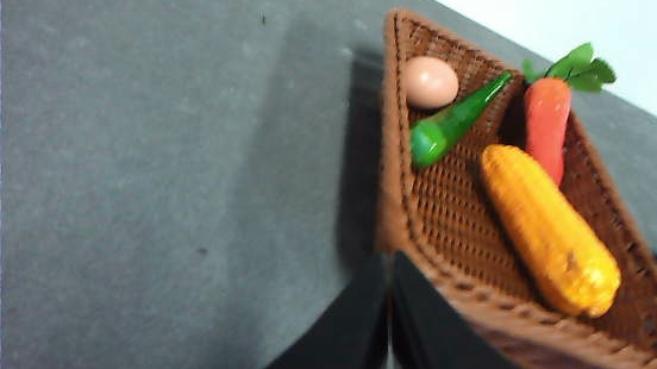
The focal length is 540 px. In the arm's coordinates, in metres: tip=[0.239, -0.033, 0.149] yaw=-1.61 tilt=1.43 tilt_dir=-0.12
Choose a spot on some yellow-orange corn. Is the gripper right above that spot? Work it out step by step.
Yellow-orange corn: pixel (575, 271)
Going straight down, the gripper lands: below the image
Gap right in the image: about 0.163 m
Gap up in the image: about 0.146 m
Image right, in the arm's axes = (cos(yaw), sin(yaw)) = (cos(-1.61), sin(-1.61)) = (-0.039, -0.999)
Image up, in the arm's axes = (-sin(yaw), cos(yaw)) = (0.999, -0.039)
Move = gap right * image right + gap up * image up = 0.163 * (-0.039, -0.999) + 0.146 * (0.999, -0.039) = (0.139, -0.169) m
Goal = tip + move = (0.239, -0.033) + (0.139, -0.169) = (0.378, -0.202) m
Distance to move = sqrt(0.139^2 + (-0.169)^2) = 0.219 m
Lined up (within 0.02 m)? 0.219 >= 0.02, so no
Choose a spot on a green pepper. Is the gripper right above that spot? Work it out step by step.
Green pepper: pixel (437, 132)
Going straight down, the gripper lands: below the image
Gap right in the image: about 0.072 m
Gap up in the image: about 0.226 m
Image right, in the arm's axes = (cos(yaw), sin(yaw)) = (cos(-1.61), sin(-1.61)) = (-0.039, -0.999)
Image up, in the arm's axes = (-sin(yaw), cos(yaw)) = (0.999, -0.039)
Move = gap right * image right + gap up * image up = 0.072 * (-0.039, -0.999) + 0.226 * (0.999, -0.039) = (0.223, -0.081) m
Goal = tip + move = (0.239, -0.033) + (0.223, -0.081) = (0.462, -0.114) m
Distance to move = sqrt(0.223^2 + (-0.081)^2) = 0.237 m
Lined up (within 0.02 m)? 0.237 >= 0.02, so no
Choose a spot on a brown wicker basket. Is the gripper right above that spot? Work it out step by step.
Brown wicker basket: pixel (437, 218)
Going straight down, the gripper lands: below the image
Gap right in the image: about 0.094 m
Gap up in the image: about 0.192 m
Image right, in the arm's axes = (cos(yaw), sin(yaw)) = (cos(-1.61), sin(-1.61)) = (-0.039, -0.999)
Image up, in the arm's axes = (-sin(yaw), cos(yaw)) = (0.999, -0.039)
Move = gap right * image right + gap up * image up = 0.094 * (-0.039, -0.999) + 0.192 * (0.999, -0.039) = (0.188, -0.101) m
Goal = tip + move = (0.239, -0.033) + (0.188, -0.101) = (0.427, -0.134) m
Distance to move = sqrt(0.188^2 + (-0.101)^2) = 0.213 m
Lined up (within 0.02 m)? 0.213 >= 0.02, so no
